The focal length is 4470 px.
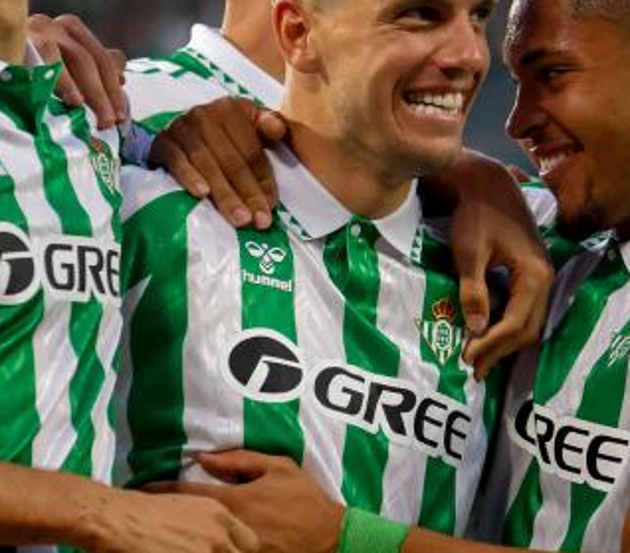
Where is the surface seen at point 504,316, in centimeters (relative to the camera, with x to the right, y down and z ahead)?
(34, 7, 815)

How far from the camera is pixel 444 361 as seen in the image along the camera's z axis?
26.7ft

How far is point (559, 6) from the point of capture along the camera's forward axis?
8.39m

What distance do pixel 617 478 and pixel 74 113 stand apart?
117 cm

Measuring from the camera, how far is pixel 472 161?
887 centimetres

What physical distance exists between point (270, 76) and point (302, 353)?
177 cm

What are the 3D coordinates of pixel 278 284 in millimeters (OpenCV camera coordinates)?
(-66, 14, 8041)

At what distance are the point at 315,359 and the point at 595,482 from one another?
56 cm

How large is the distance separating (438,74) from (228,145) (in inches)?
18.2

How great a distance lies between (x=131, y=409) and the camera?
7.96 metres

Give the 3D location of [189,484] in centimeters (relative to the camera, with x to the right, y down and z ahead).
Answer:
(-21, 35, 755)

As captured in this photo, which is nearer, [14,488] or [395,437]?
[14,488]

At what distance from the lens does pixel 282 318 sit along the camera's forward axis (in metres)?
7.99

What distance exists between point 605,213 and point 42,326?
158 cm

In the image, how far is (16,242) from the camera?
23.1ft

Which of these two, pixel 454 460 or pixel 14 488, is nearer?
pixel 14 488

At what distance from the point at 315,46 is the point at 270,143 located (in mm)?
226

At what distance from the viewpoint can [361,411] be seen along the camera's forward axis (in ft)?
26.1

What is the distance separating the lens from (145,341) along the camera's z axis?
26.1 feet

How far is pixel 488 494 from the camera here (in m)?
8.46
